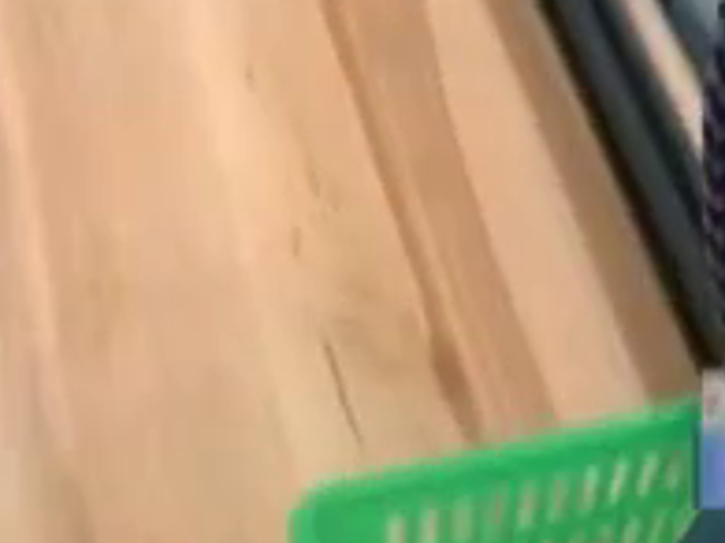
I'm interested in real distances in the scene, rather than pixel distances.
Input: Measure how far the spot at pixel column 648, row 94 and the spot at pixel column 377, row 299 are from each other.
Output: A string stretched from the spot at pixel column 648, row 94 to the spot at pixel column 377, row 299 would measure 103 mm.
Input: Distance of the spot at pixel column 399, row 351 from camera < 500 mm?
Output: yes
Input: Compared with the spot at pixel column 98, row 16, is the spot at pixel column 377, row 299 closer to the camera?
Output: yes
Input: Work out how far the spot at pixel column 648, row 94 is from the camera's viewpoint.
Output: The spot at pixel column 648, row 94 is at a depth of 355 mm.
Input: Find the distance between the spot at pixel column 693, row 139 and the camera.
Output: The spot at pixel column 693, row 139 appears at a camera distance of 344 mm.
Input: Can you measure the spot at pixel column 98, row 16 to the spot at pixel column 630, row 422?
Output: From the spot at pixel column 98, row 16 to the spot at pixel column 630, row 422 it is 213 mm.
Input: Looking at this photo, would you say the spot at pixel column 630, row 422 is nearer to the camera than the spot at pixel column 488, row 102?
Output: yes
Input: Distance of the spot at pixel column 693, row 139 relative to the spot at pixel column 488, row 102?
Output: The 3D distance between the spot at pixel column 488, row 102 and the spot at pixel column 693, row 139 comes to 65 mm.
